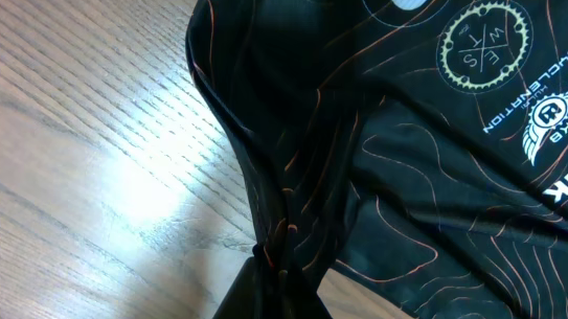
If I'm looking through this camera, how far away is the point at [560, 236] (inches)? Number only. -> 8.4
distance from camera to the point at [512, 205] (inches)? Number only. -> 8.1
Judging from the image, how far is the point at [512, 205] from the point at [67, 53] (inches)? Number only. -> 10.3
